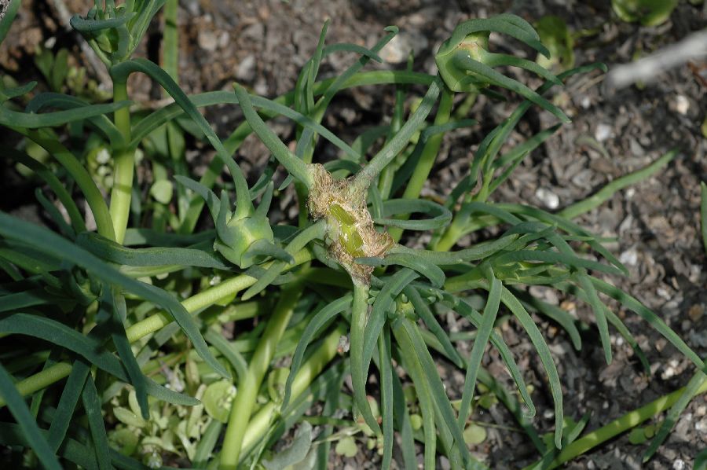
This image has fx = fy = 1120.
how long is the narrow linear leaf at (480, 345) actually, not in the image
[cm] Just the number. 5.5
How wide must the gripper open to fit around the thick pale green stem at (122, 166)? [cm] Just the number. 0.8
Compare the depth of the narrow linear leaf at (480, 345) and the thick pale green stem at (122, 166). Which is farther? thick pale green stem
